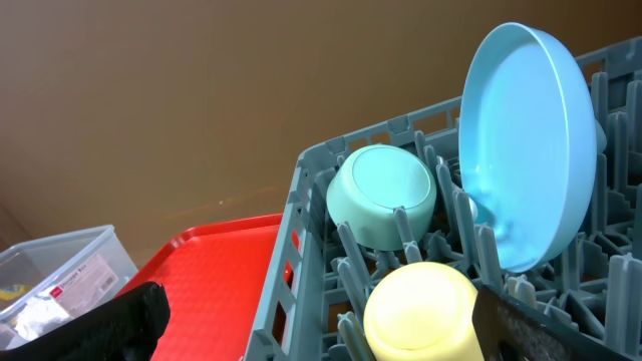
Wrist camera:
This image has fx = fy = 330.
Which is nearer to us in this shot, the surface at (211, 238) or the surface at (302, 168)?
Answer: surface at (302, 168)
Please tell me the depth of the surface at (51, 148) as seen from the camera. Measure in cm.
Answer: 72.1
How far into the scene is the surface at (407, 250), counting from the camera? Measure in cm.
Answer: 30.0
What's the camera's distance to the surface at (37, 147)? Measure in cm.
Answer: 72.4
